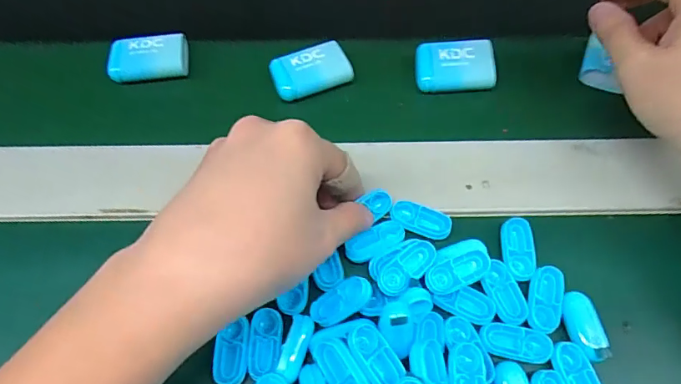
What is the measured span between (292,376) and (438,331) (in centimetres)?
7.4

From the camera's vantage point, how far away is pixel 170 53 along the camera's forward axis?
1.061 ft

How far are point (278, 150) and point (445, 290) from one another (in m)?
0.112

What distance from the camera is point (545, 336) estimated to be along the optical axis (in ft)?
0.755

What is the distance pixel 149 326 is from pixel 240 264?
0.122 ft

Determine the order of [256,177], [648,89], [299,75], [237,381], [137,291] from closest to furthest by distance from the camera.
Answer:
[137,291]
[256,177]
[237,381]
[648,89]
[299,75]

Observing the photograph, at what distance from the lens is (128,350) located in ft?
0.500

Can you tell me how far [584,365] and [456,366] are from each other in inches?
2.51

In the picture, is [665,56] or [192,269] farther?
[665,56]

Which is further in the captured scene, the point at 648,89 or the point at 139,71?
the point at 139,71

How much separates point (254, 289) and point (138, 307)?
0.136 ft

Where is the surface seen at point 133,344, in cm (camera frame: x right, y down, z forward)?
(-6.8, 5.0, 15.4)

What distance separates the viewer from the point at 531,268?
24.8cm

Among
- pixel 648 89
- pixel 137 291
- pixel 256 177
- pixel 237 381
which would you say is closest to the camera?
pixel 137 291

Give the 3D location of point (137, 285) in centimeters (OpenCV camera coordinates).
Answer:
(-7.1, 3.3, 16.4)

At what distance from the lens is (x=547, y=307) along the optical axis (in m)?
0.238

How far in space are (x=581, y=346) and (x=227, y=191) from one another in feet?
0.599

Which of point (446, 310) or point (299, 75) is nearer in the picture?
point (446, 310)

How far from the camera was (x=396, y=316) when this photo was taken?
0.694ft

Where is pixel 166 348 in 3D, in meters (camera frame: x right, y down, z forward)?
(-0.059, 0.053, 0.158)

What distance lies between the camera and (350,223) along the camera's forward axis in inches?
9.02

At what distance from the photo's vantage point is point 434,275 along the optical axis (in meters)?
0.239

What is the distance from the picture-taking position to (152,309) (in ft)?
0.526
